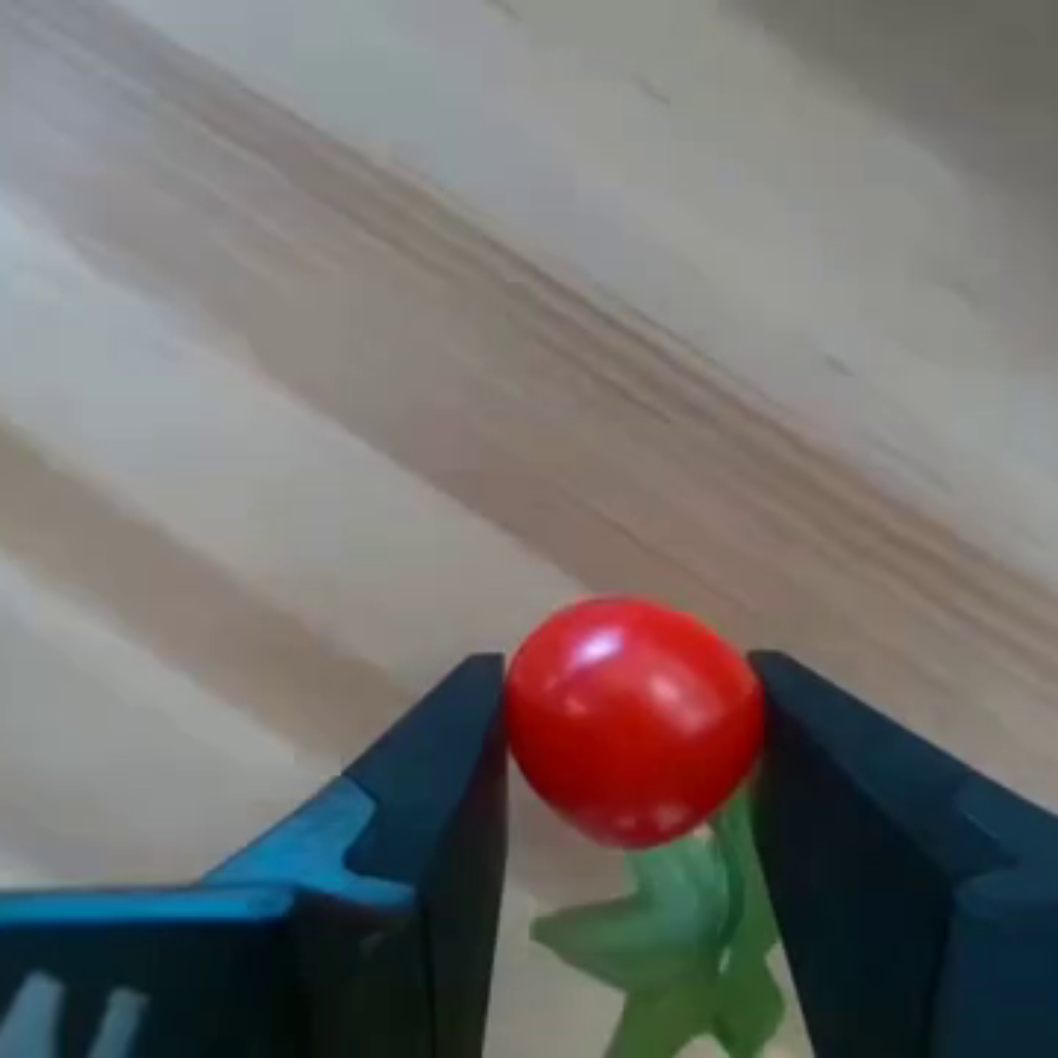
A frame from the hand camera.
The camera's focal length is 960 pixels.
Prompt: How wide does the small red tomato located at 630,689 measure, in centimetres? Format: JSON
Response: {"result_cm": 2.5}

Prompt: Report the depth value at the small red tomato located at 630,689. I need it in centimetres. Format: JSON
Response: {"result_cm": 9.0}

